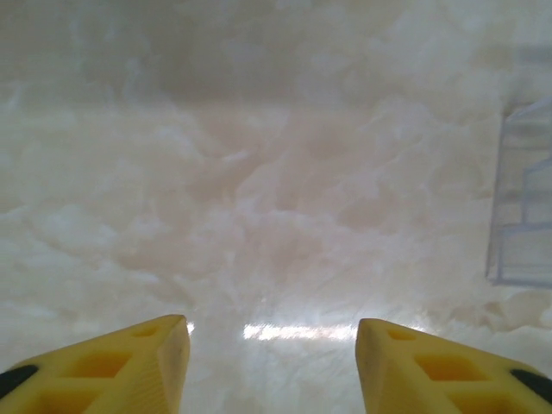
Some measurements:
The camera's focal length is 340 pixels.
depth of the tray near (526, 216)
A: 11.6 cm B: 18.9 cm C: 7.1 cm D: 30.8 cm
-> B
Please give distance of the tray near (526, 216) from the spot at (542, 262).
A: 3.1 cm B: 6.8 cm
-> A
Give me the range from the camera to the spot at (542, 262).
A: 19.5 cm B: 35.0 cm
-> A
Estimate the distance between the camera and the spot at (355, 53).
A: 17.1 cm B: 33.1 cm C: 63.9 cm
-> A
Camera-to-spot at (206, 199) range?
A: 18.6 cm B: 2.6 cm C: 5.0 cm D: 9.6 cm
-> A
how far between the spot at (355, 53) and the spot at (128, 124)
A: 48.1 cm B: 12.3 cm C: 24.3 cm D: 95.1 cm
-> B
